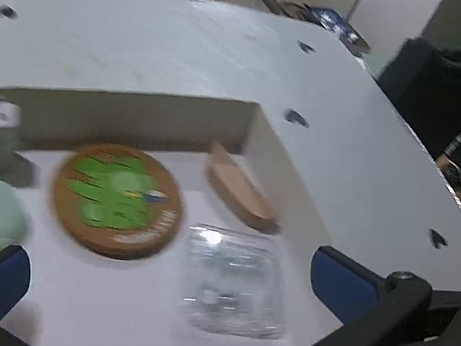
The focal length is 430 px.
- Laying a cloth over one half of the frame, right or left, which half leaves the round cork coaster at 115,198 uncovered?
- right
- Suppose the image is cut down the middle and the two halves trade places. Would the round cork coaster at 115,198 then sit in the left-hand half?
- no
